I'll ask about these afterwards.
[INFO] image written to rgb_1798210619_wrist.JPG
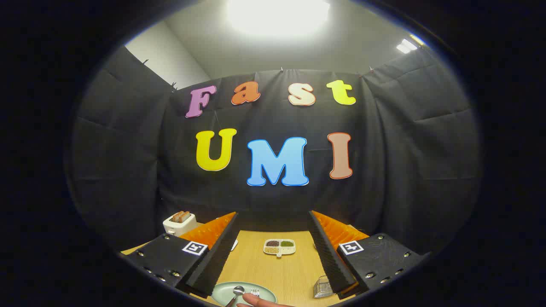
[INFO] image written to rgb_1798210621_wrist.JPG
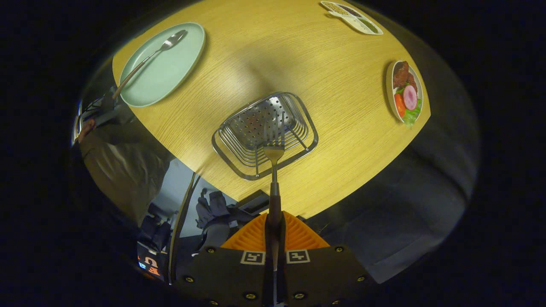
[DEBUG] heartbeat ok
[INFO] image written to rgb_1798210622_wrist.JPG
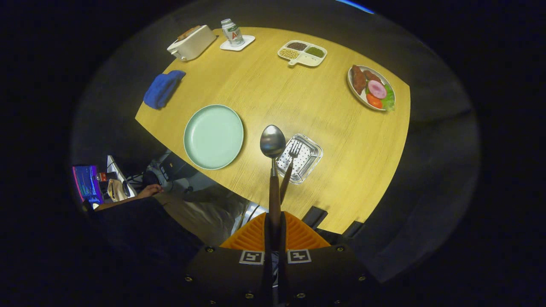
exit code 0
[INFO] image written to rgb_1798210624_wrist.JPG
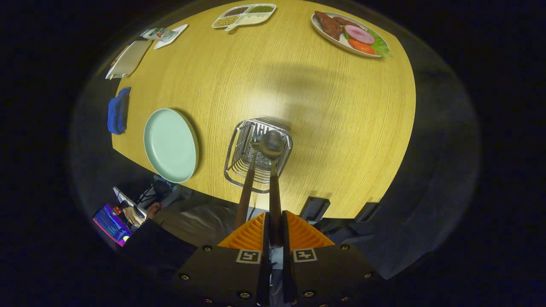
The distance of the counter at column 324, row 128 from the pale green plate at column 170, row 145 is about 371 mm.
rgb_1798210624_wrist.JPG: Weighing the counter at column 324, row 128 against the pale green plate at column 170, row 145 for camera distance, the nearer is the counter.
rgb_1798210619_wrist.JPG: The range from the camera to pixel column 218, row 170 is 808 mm.
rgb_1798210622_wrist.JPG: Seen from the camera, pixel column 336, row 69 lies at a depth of 343 mm.
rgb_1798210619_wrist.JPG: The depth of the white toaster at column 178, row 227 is 444 mm.
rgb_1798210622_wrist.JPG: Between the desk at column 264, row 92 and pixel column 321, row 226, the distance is 503 mm.
